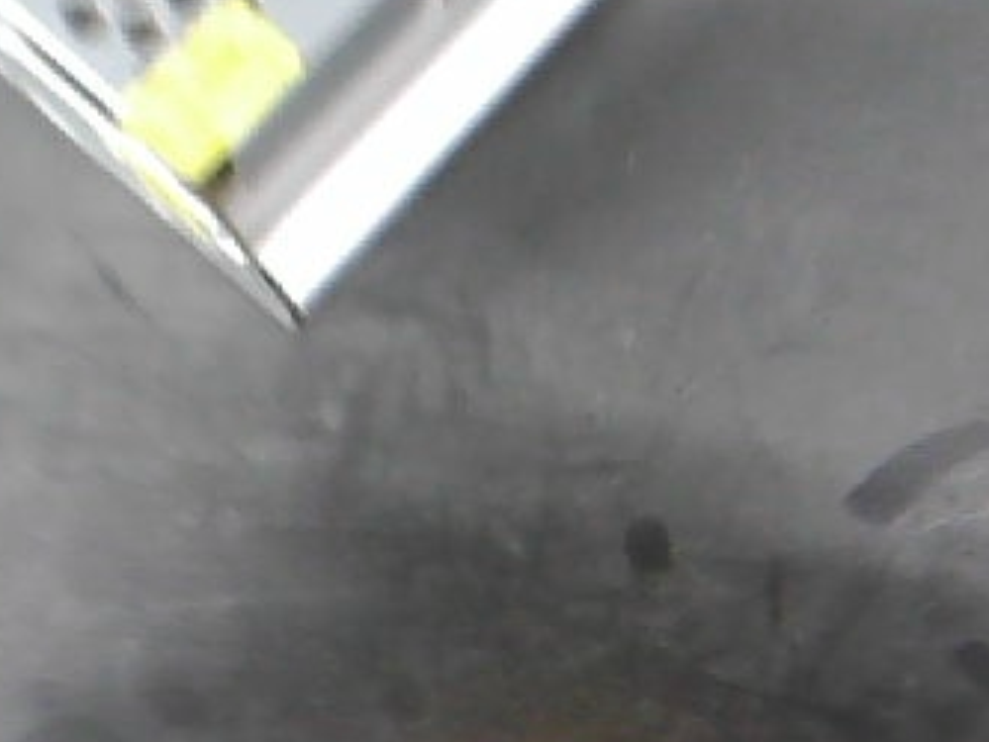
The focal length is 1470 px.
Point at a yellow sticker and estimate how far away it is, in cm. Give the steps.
Position in the image: (218, 81)
Edges: (154, 153), (274, 22)
Size in pixels = √((274 − 154)² + (153 − 22)²) = 178 px
True size ≈ 1.9 cm
Depth = focal length × true size / size in pixels = 1470 × 1.9 / 178 = 15.7 cm
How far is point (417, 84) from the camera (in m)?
0.177
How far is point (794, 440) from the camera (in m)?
0.186
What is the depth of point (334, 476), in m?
0.185
